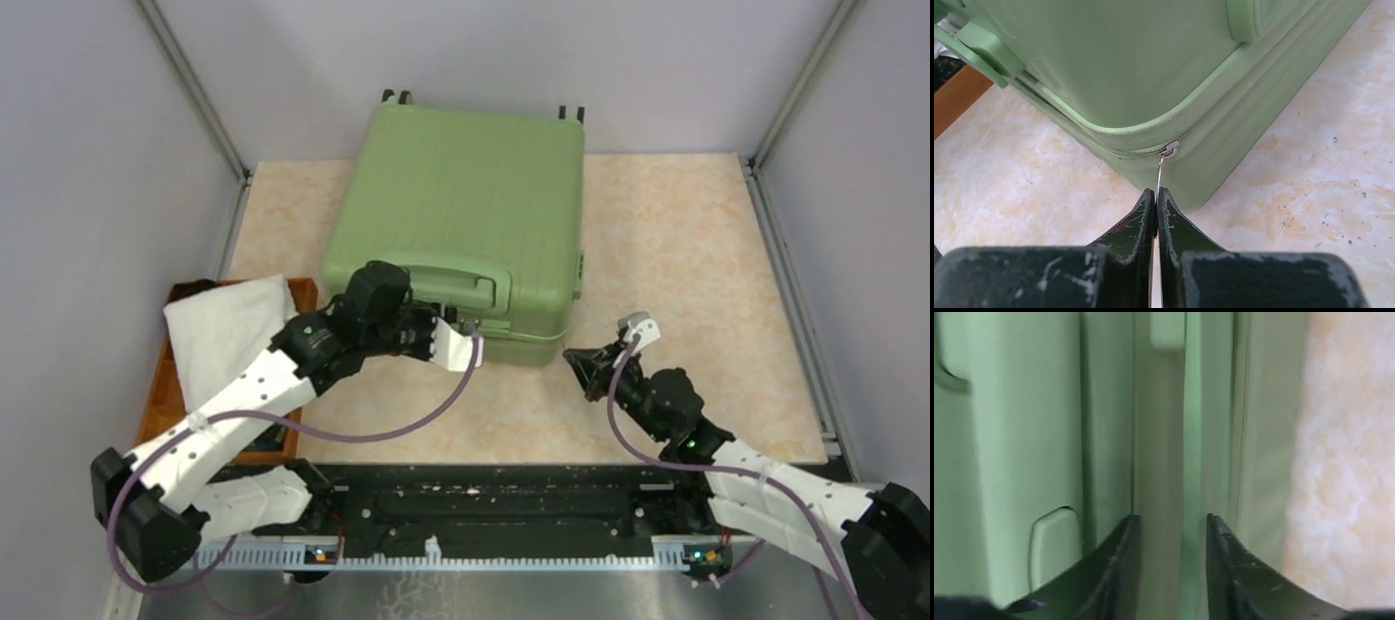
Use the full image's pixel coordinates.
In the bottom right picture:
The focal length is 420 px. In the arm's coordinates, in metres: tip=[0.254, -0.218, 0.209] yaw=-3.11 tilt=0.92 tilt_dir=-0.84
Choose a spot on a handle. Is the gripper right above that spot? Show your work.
Handle: pixel (1010, 423)
Where the gripper would land: (1221, 508)
Offset right in the picture: about -0.017 m
Offset up in the picture: about 0.040 m
Picture right, in the arm's axes = (cos(yaw), sin(yaw)) = (cos(-3.11), sin(-3.11)) = (-1.000, -0.032)
Picture up, in the arm's axes = (-sin(yaw), cos(yaw)) = (0.032, -1.000)
Move = offset right * picture right + offset up * picture up = -0.017 * (-1.000, -0.032) + 0.040 * (0.032, -1.000) = (0.018, -0.039) m
New position = tip + move = (0.254, -0.218) + (0.018, -0.039) = (0.272, -0.257) m
Length of the move = sqrt(0.018^2 + (-0.039)^2) = 0.043 m
Lined up (within 0.02 m)? 0.043 >= 0.02, so no
